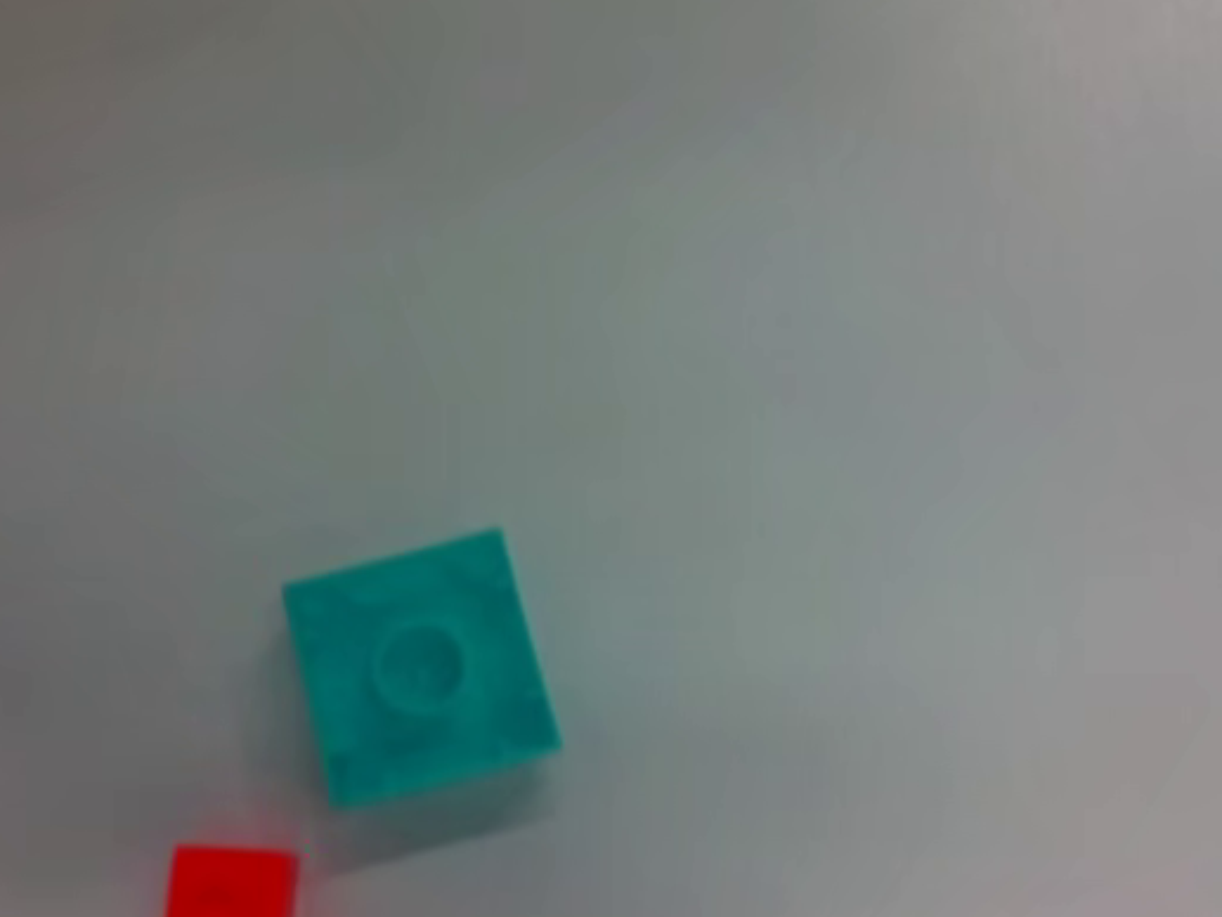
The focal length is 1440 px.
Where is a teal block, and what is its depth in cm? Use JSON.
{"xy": [421, 696], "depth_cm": 20.4}
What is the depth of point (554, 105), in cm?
23.3
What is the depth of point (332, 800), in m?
0.200
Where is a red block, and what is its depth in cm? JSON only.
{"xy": [230, 906], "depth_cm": 20.0}
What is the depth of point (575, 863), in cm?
20.4
